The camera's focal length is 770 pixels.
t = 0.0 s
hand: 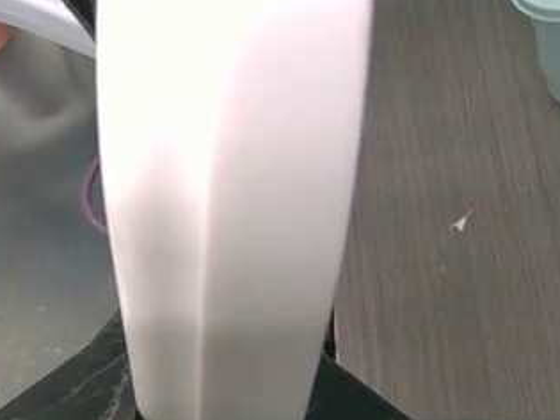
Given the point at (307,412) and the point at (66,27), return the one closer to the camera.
the point at (307,412)
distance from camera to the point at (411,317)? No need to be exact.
22 in
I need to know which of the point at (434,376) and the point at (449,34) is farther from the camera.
the point at (449,34)
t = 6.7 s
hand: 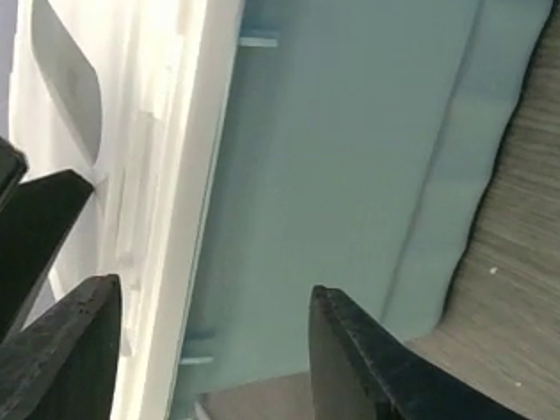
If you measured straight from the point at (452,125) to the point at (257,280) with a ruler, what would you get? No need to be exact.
4 in
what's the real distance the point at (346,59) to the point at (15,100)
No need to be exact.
11 in
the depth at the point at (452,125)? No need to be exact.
11 in
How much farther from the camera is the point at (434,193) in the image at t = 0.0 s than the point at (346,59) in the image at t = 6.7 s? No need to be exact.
14 in
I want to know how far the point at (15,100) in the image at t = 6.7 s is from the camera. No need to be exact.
18 in
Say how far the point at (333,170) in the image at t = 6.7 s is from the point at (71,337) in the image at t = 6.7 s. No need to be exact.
7 in
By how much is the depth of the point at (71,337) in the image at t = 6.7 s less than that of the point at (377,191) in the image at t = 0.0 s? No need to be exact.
20 in
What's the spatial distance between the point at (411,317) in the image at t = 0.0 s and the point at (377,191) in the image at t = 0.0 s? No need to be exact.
4 in
